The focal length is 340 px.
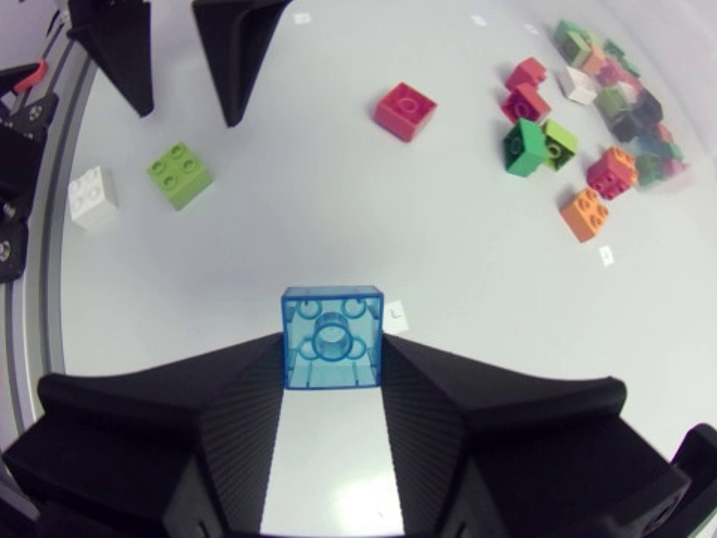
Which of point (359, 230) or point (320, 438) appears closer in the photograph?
point (320, 438)

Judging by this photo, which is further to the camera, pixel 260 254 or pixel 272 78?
pixel 272 78

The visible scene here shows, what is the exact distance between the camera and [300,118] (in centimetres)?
22.5

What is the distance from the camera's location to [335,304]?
0.325 ft

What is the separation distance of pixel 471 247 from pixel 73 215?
270 millimetres

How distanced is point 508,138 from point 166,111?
0.272 metres

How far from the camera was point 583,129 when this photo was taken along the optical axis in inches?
10.43

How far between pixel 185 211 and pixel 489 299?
0.205 metres

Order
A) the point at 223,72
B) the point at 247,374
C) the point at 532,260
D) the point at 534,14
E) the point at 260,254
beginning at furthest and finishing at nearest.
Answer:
1. the point at 534,14
2. the point at 532,260
3. the point at 260,254
4. the point at 223,72
5. the point at 247,374

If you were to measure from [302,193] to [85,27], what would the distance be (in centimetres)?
17.5

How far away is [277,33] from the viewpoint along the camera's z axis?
249 mm

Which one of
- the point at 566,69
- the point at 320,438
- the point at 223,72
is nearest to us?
the point at 223,72

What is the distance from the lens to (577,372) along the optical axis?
0.202m

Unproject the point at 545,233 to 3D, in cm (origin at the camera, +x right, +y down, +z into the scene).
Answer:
(14.1, -2.4, 22.6)

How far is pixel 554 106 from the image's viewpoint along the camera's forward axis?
0.874 feet

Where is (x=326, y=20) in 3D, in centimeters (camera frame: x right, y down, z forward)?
(-2.7, -23.7, 26.0)

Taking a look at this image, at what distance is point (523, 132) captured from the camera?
8.23 inches

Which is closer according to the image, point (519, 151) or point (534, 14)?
point (519, 151)

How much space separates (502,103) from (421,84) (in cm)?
7.2

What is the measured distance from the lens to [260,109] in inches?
8.82

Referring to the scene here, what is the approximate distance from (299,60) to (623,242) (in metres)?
0.325

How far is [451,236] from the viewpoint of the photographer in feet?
0.706

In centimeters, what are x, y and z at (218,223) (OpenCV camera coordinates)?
(-8.7, -2.8, 19.9)
